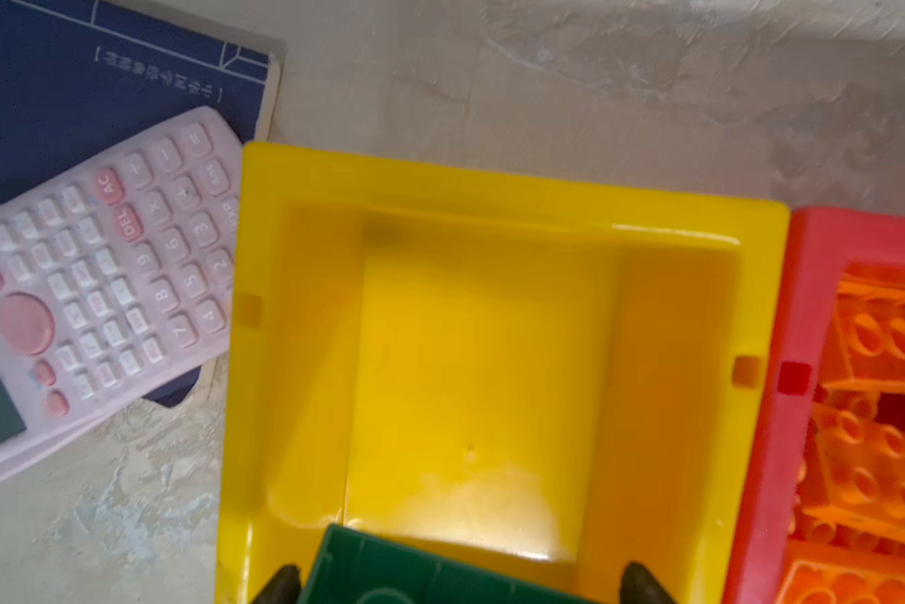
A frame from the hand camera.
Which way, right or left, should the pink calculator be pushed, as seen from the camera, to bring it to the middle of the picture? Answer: Right
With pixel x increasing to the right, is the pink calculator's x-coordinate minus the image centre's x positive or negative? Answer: Negative
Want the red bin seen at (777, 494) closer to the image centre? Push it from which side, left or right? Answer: Right
